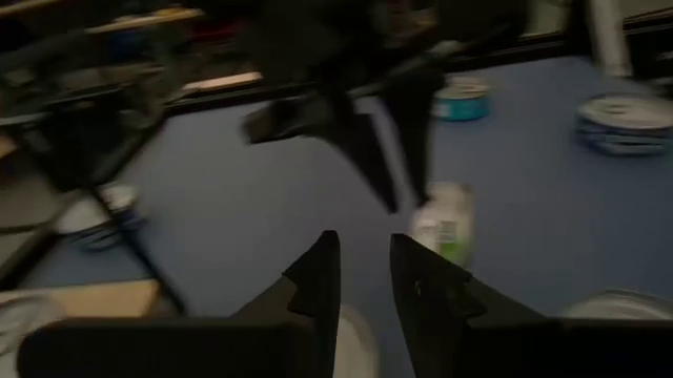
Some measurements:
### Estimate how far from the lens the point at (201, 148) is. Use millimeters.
517 millimeters.

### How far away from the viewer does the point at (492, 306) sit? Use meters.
0.063 meters.

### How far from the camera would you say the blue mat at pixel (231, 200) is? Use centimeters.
40.0 centimeters.

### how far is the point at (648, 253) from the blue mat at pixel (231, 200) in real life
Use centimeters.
39.1 centimeters.

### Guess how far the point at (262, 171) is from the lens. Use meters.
0.438 meters.

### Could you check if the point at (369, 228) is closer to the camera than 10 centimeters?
No.

